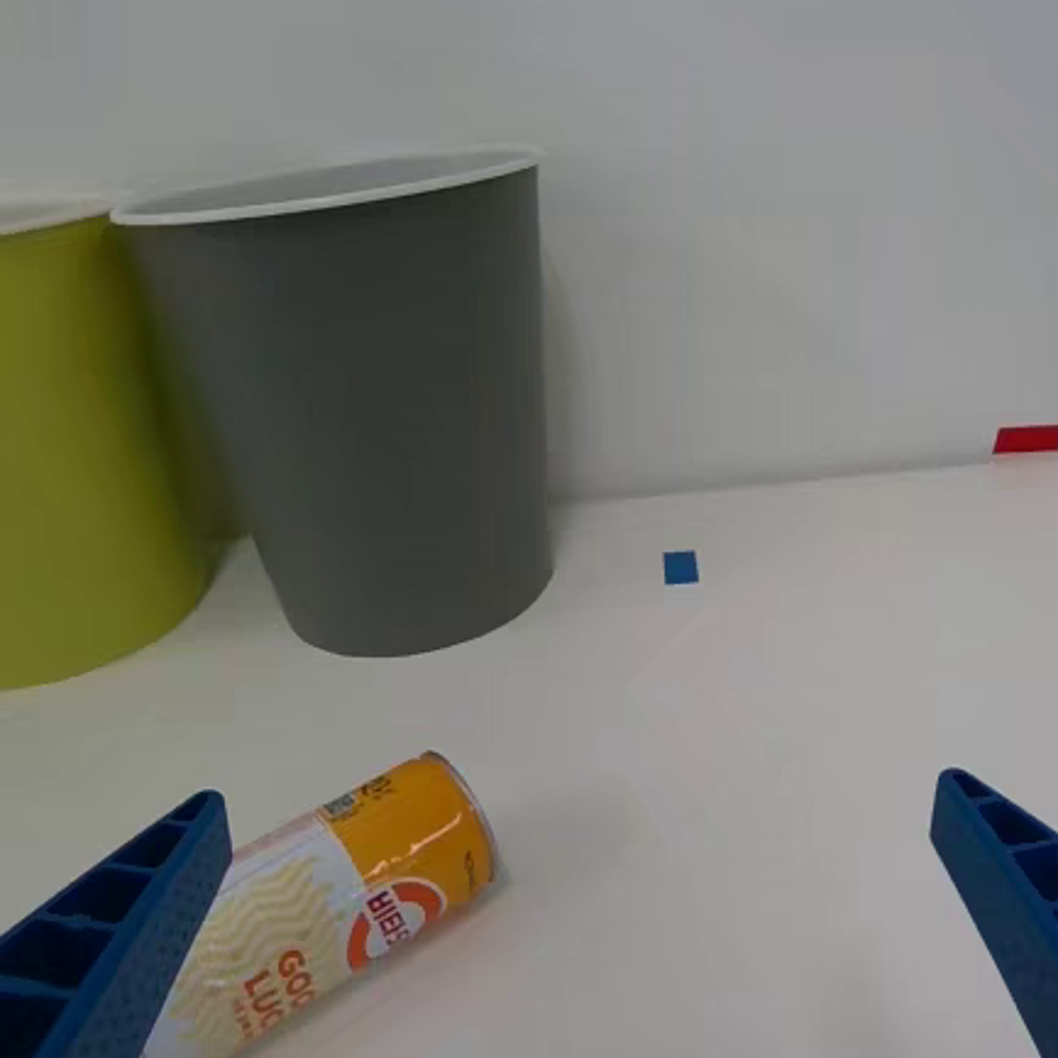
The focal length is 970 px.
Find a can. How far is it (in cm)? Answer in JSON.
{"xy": [318, 922], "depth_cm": 29.7}
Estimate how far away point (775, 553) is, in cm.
56.0
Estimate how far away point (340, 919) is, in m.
0.301
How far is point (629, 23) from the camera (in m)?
0.522
